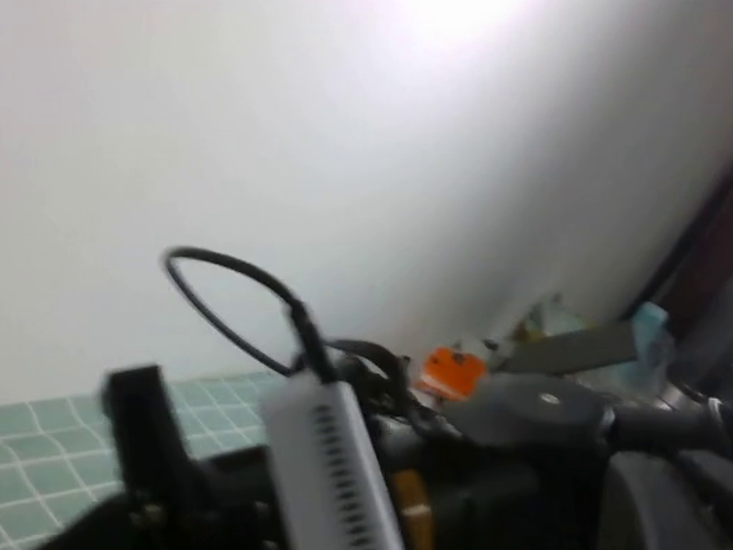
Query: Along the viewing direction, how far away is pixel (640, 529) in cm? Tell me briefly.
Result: 9.5 cm from the camera.
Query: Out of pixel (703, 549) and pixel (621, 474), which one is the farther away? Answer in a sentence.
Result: That's pixel (621, 474).
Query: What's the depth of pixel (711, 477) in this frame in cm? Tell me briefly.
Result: Around 10.4 cm.
